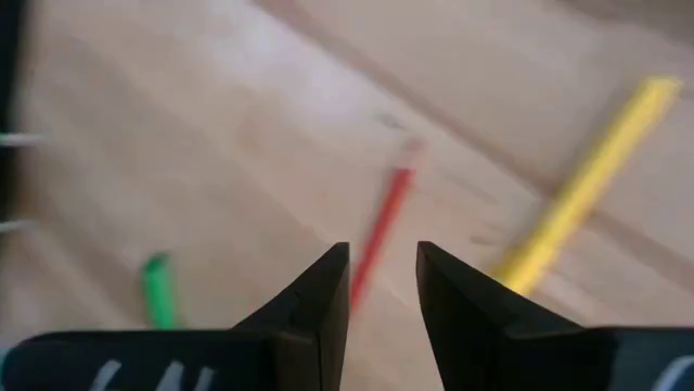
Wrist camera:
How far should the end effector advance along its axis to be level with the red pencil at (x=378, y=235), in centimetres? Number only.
7
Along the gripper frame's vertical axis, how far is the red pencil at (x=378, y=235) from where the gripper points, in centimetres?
3 down
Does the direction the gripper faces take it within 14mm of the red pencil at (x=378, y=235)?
No.
